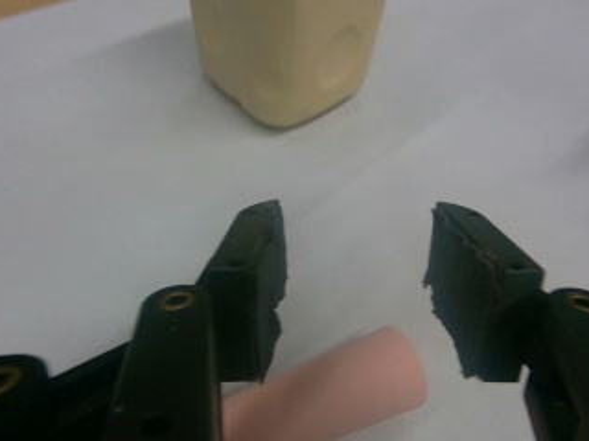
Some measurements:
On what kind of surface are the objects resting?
The objects are resting on a plain, white or light grey surface.
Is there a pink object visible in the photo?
Yes, a pink object with a rounded shape is visible near the bottom of the photo.
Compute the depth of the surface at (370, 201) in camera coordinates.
0.209 m
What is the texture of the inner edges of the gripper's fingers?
The inner edges of the gripper's fingers appear rough and ragged.
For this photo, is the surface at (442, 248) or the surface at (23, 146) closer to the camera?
The surface at (442, 248)
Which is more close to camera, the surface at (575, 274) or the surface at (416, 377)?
The surface at (416, 377)
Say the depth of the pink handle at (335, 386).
0.132 m
